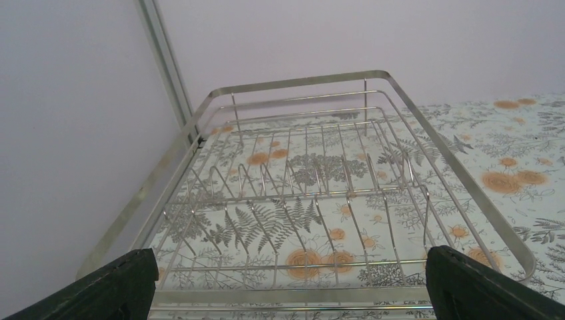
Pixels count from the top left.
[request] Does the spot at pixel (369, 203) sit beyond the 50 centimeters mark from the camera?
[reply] no
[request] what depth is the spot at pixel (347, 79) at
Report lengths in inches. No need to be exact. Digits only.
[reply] 20
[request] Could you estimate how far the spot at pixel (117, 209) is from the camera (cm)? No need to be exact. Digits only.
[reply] 41
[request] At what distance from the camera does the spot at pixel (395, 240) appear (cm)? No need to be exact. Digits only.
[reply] 33
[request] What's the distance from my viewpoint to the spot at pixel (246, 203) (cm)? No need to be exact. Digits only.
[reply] 42
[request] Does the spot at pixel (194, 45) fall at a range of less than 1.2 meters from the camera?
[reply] yes
